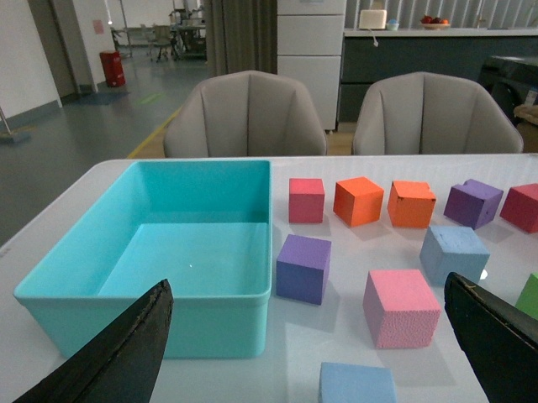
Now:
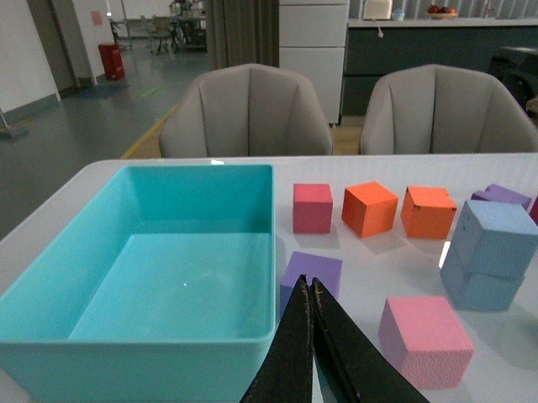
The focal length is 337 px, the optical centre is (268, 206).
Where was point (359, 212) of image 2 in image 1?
[348, 203]
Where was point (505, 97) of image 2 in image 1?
[488, 103]
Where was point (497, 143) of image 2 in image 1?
[480, 145]
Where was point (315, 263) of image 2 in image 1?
[307, 243]
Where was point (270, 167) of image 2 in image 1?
[268, 162]
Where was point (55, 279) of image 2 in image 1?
[78, 255]
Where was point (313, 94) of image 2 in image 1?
[308, 99]
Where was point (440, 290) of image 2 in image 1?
[419, 270]
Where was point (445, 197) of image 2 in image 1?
[426, 190]
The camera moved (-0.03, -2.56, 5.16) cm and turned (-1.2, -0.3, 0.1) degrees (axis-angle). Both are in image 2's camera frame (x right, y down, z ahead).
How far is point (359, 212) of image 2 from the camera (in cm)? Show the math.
Match in image 1: (348, 203)
Lens distortion: small
With the camera's turn undone = (348, 203) rotated by (1.2, 0.3, -0.1) degrees = (350, 196)
Parallax in y = 196 - 212 = -16 px
Pixels from centre = 196 - 206 = -10 px
Depth = (focal length * move down - pixels from centre * move ahead) / parallax = (337 * (-2.56) - (-10) * 5.16) / (-16) = (-862.72 - (-51.6)) / (-16) = -811.12 / (-16) = 50.7 cm
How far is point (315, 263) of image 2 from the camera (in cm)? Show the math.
Match in image 1: (307, 243)
Lens distortion: small
With the camera's turn undone = (307, 243) rotated by (1.2, 0.3, -0.1) degrees = (309, 236)
Parallax in y = 236 - 263 = -27 px
Pixels from centre = 236 - 206 = 30 px
Depth = (focal length * move down - pixels from centre * move ahead) / parallax = (337 * (-2.56) - 30 * 5.16) / (-27) = (-862.72 - 154.8) / (-27) = -1017.52 / (-27) = 37.7 cm
